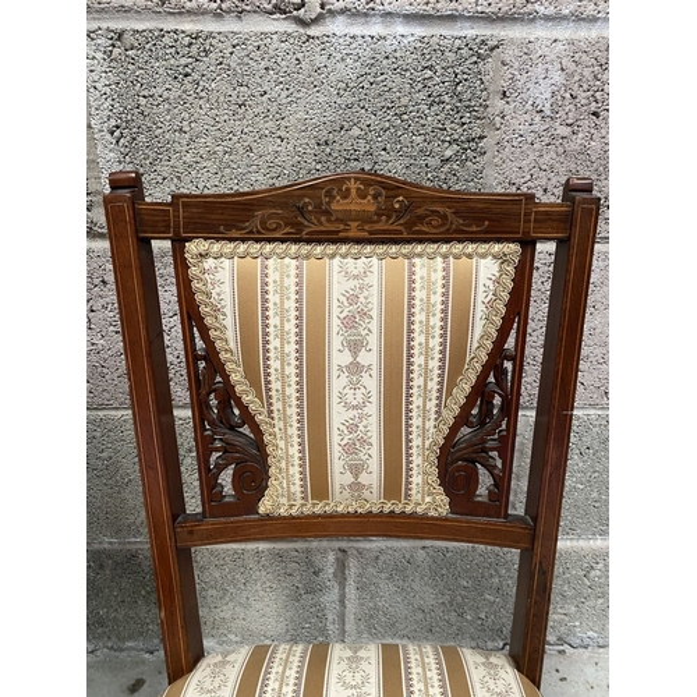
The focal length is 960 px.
Need depth of the wooden frame rail near [356, 527] from the camera. Tell me briefly.

Roughly 91.0 centimeters.

What's nearer the camera in this picture, the cinder block near [286, 106] or the rosewood frame? Tell me briefly.

That would be the rosewood frame.

closest to cam between the chair backrest and the surface at [307, 158]? Tell me briefly.

Looks like the chair backrest.

